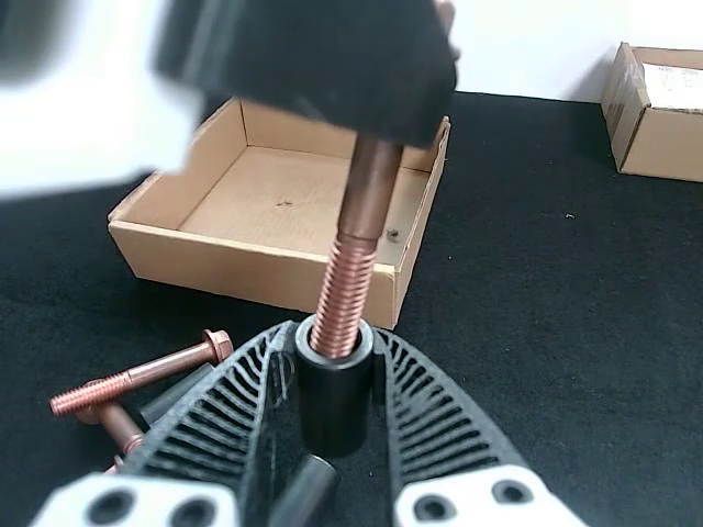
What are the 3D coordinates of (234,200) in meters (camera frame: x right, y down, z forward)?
(-0.081, -0.040, 0.361)

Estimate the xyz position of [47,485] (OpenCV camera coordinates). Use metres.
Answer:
(-0.131, 0.101, 0.219)

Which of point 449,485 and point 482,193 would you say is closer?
point 449,485

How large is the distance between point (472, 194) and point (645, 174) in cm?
12.6

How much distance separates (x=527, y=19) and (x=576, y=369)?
0.298 metres

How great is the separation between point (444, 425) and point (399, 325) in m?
0.184

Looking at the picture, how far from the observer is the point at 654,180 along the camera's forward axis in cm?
36.1

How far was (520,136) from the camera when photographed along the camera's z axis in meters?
0.418

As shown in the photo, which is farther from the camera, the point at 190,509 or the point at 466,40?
the point at 466,40

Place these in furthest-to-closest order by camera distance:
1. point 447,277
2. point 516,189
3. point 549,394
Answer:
point 516,189 > point 447,277 > point 549,394

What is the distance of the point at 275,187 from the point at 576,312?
0.718 feet

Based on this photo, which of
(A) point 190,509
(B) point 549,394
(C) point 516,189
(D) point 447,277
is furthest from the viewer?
(C) point 516,189

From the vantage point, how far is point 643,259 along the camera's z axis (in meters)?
0.302

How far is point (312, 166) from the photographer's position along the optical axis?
15.23 inches

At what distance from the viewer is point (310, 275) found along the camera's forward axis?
0.853 ft

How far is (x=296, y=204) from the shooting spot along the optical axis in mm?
353

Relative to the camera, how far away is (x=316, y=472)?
0.663 feet

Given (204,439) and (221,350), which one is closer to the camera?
(204,439)

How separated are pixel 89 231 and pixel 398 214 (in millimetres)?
218

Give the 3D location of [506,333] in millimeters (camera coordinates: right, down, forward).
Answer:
(86, 41, 267)

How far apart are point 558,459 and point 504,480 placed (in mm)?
161

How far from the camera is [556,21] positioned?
0.402 meters

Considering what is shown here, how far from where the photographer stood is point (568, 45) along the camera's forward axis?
16.26 inches
